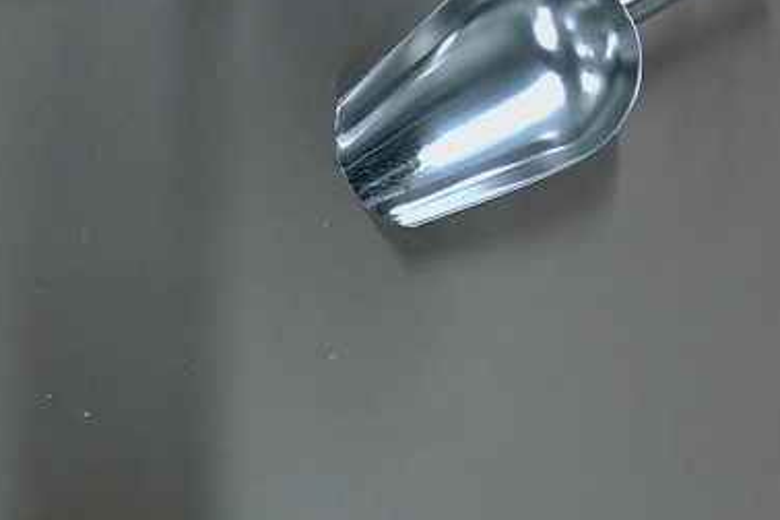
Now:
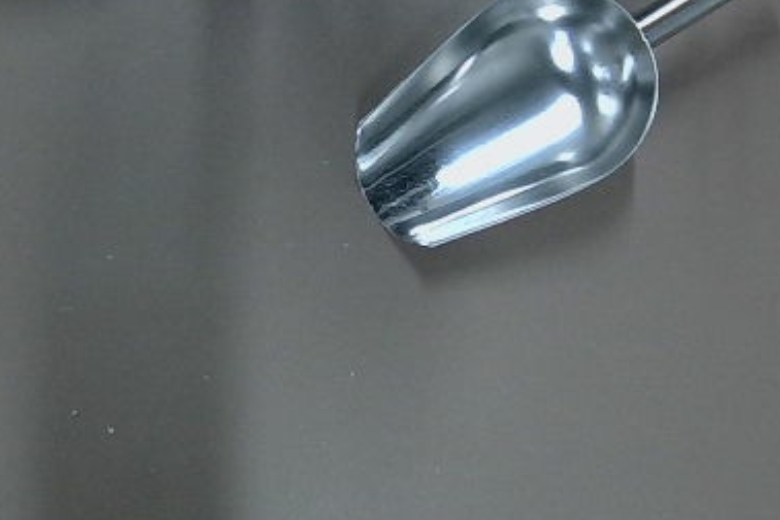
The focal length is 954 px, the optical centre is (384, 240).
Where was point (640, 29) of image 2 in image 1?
[624, 6]
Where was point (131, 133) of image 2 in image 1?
[106, 111]
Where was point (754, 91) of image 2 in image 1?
[739, 69]
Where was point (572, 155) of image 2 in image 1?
[555, 134]
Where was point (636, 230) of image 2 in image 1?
[620, 210]
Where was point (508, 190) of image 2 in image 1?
[491, 170]
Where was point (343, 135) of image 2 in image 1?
[323, 113]
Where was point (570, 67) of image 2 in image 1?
[553, 44]
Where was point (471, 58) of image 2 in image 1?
[453, 35]
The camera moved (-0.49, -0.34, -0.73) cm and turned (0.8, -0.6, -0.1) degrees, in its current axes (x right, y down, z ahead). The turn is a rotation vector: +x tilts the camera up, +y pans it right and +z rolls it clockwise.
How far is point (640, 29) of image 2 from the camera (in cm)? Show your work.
Match in image 1: (624, 6)
Lens distortion: small
Corrected for the turn = (624, 6) rotated by (-0.8, 0.6, 0.1) degrees = (634, 20)
Parallax in y = 20 − 29 = -9 px, too small to triangulate
Estimated depth ≈ 43.6 cm
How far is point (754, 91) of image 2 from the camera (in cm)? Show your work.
Match in image 1: (739, 69)
Lens distortion: small
Corrected for the turn = (739, 69) rotated by (-0.8, 0.6, 0.1) degrees = (750, 83)
Parallax in y = 83 − 91 = -8 px, too small to triangulate
Estimated depth ≈ 48.2 cm
